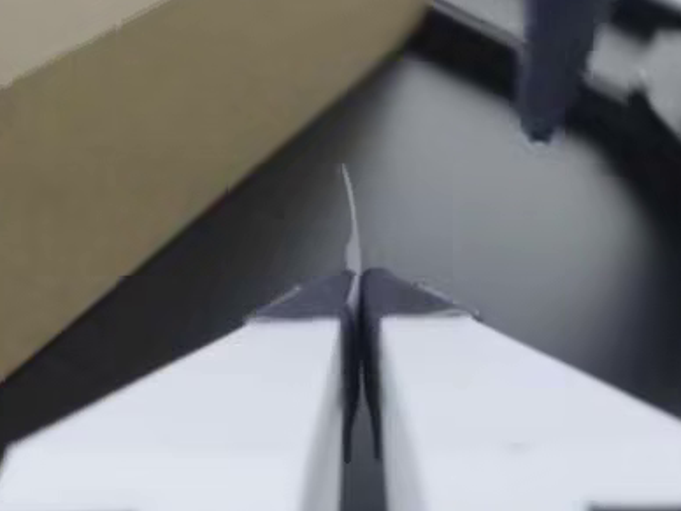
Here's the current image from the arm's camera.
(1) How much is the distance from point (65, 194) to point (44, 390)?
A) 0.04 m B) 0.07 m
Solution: B
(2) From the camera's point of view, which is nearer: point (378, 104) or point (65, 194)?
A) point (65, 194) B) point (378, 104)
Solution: A
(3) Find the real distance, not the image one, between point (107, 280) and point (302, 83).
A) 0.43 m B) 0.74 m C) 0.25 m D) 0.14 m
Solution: D
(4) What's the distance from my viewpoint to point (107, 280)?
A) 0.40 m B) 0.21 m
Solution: A
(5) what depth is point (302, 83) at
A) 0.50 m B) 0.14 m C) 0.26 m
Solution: A
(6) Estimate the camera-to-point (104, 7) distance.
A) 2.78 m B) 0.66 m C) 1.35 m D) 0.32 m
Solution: D
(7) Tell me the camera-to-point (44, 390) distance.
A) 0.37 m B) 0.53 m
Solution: A
